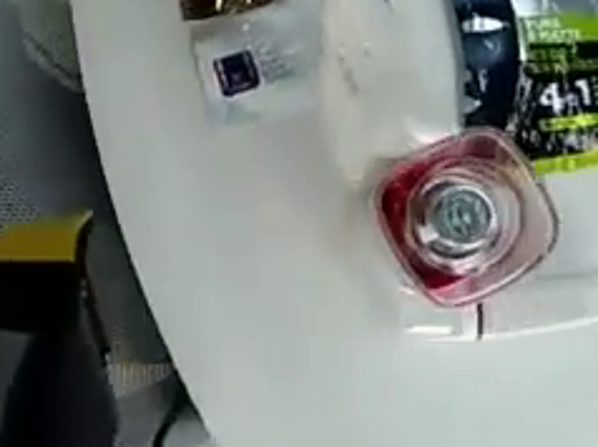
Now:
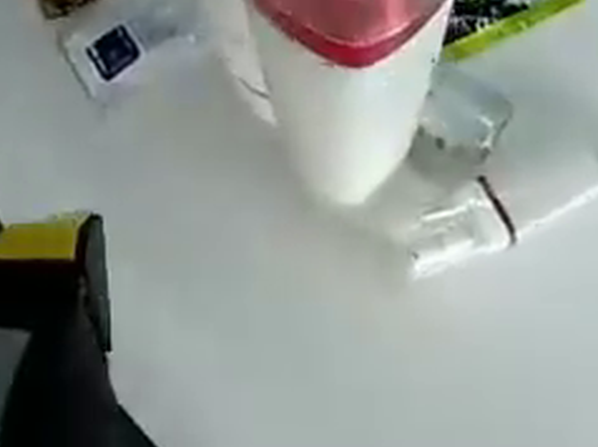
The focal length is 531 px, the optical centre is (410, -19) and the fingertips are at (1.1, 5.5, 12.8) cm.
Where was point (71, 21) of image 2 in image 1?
[205, 27]
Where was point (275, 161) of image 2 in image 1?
[343, 217]
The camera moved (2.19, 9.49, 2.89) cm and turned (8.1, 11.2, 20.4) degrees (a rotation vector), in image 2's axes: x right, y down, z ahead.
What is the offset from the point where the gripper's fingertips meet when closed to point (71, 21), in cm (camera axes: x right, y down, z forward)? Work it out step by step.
Same point in image 1: (205, 27)
Lens distortion: large, but it has little effect on this depth
Corrected for the turn = (205, 27) rotated by (-8.1, -11.2, -20.4) degrees = (115, 210)
Disparity in y = 210 - 21 = 189 px
Pixels from centre = 210 - (-19) = 229 px
Depth = (focal length * move down - pixels from centre * move ahead) / disparity = (531 * 9.49 - 229 * 2.89) / 189 = (5039.19 - 661.81) / 189 = 4377.38 / 189 = 23.2 cm
Right of the camera: about -17.4 cm
Down from the camera: about 2.0 cm
From the fingertips = (right, down, depth) - fingertips = (-17.4, 2.0, 23.2) - (1.1, 5.5, 12.8) = (-18.5, -3.5, 10.4) cm
Between the fingers? no
